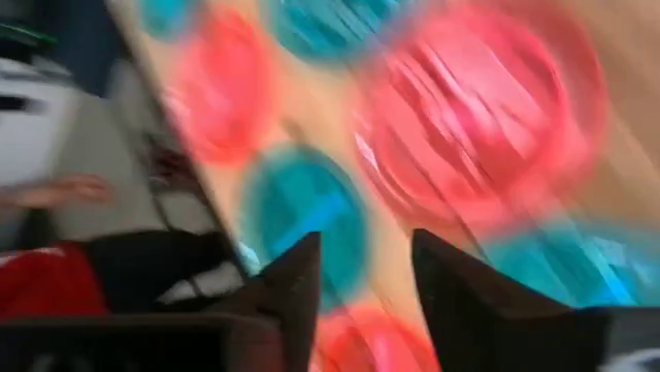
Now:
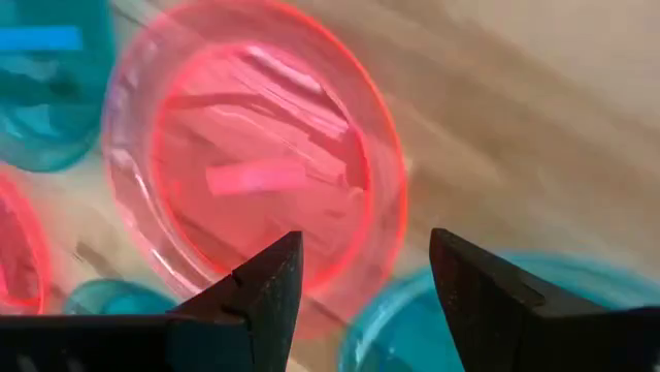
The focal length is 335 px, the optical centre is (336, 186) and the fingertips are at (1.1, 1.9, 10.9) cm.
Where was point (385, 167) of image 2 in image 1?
[572, 145]
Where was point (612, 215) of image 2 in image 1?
out of view
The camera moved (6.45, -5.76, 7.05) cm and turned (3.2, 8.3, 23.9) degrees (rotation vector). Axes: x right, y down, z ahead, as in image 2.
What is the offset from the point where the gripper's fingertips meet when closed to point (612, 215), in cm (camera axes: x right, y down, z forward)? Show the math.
Same point in image 1: out of view, so can't triangulate
Depth by eye ≈ 11.9 cm
Right of the camera = (x − centre x) × depth / focal length = (612 − 336) × 11.9 / 335 = 9.8 cm
Down from the camera = (y − centre y) × depth / focal length = (215 − 186) × 11.9 / 335 = 1.0 cm
From the fingertips = (right, down, depth) − fingertips = (9.8, 1.0, 11.9) − (1.1, 1.9, 10.9) = (8.7, -0.9, 1.0) cm
Is that point where the fingertips would close? no
